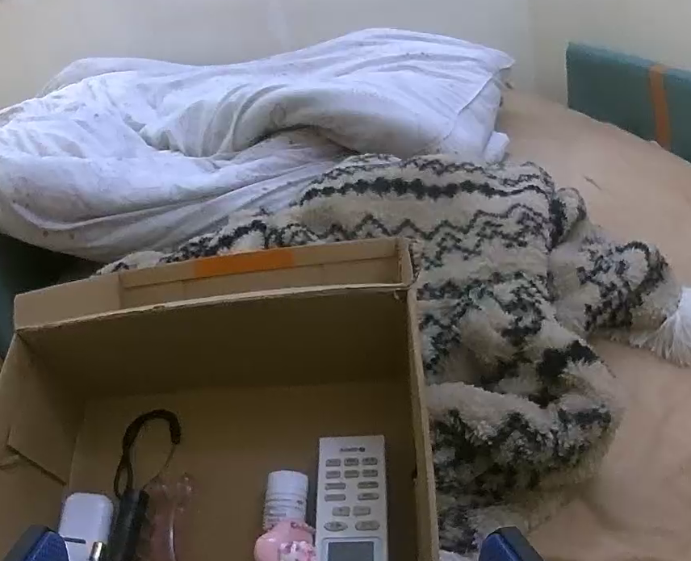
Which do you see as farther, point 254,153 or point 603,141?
point 603,141

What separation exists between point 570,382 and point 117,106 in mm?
1161

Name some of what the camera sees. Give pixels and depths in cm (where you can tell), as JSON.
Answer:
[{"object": "cream-and-black zigzag woolly blanket", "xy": [508, 283], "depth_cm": 41.1}, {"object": "crumpled white duvet", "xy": [161, 154]}, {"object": "pink figurine", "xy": [283, 558], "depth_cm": 24.5}]

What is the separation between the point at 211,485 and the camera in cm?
31.8

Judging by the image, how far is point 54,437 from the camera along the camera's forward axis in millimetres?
325

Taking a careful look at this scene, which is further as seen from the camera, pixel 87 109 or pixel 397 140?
pixel 87 109

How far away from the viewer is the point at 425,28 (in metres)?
1.646

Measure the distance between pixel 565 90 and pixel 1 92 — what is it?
2.015m

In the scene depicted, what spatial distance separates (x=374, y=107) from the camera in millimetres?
745

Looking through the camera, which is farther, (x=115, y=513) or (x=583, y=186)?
(x=583, y=186)

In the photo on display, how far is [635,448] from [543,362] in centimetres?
11.6

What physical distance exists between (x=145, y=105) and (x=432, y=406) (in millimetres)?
1143

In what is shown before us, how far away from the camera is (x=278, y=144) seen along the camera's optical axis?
30.29 inches

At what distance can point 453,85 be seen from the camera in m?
1.017

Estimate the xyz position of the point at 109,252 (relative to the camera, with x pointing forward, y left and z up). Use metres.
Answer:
(0.631, 0.320, 0.050)

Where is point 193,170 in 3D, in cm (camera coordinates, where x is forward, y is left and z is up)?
(70.5, 21.8, 17.0)

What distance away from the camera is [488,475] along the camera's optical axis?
303 mm

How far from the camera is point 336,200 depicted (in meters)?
0.538
